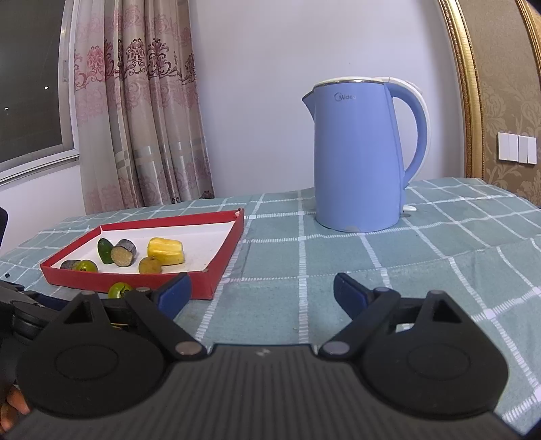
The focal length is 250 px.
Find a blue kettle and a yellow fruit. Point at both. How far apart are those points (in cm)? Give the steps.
Blue kettle: at (361, 179), depth ≈ 34.1 cm
Yellow fruit: at (168, 251), depth ≈ 31.1 cm
Gap across the image ≈ 28.3 cm
Depth gap = 34.1 − 31.1 = 3.0 cm
Distance = √(gap across the image² + depth gap²) = √(28.3² + 3.0²) = 28.5 cm
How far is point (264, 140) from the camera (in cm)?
122.4
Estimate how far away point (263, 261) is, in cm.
31.8
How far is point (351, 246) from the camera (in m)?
0.323
